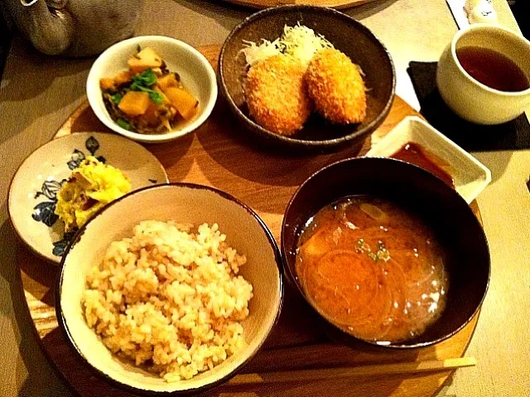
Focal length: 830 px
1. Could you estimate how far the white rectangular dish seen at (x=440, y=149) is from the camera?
22.1 inches
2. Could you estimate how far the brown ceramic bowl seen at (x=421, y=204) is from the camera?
20.2 inches
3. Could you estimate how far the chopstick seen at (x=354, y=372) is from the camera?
18.9 inches
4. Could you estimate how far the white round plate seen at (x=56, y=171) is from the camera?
20.9 inches
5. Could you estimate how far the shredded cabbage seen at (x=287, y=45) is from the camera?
23.6 inches
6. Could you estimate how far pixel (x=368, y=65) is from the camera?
23.4 inches
